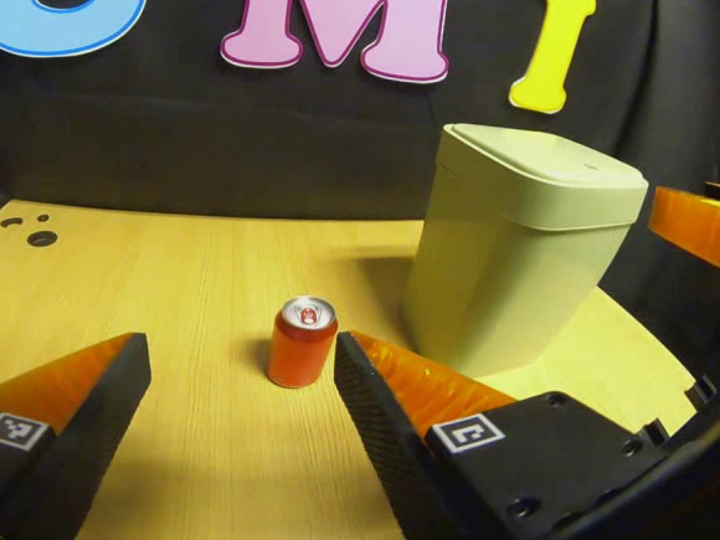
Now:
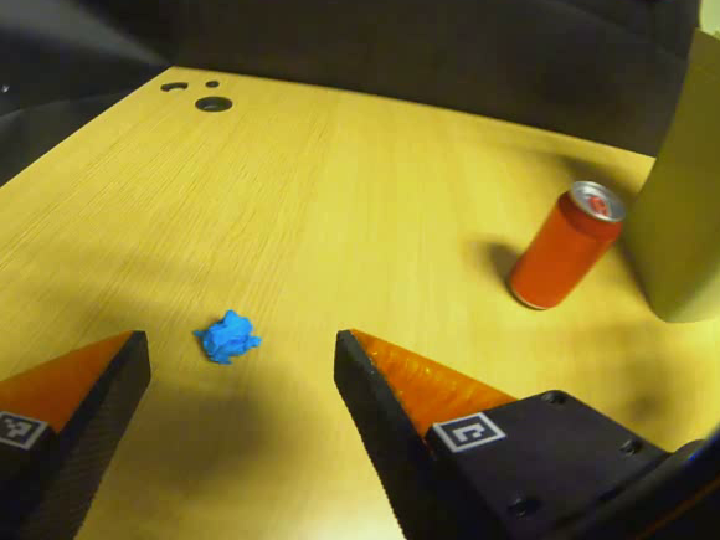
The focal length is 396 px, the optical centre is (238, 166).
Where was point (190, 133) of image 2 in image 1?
[23, 267]
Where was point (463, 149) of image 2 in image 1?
[250, 255]
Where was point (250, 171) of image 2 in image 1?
[62, 300]
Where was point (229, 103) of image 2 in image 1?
[54, 237]
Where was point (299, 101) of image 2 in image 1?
[111, 226]
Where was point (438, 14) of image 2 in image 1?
[215, 143]
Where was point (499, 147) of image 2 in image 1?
[289, 246]
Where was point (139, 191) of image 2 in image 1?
out of view
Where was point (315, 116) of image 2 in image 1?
[122, 241]
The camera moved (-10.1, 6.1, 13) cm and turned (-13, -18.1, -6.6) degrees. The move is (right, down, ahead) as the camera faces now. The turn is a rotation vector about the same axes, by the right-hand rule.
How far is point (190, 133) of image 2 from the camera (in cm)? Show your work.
In image 1: (23, 267)
Lens distortion: too large to triangulate
Depth by eye ≈ 49.6 cm
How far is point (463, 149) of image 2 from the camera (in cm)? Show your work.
In image 1: (250, 255)
Lens distortion: too large to triangulate
Depth by eye ≈ 47.9 cm
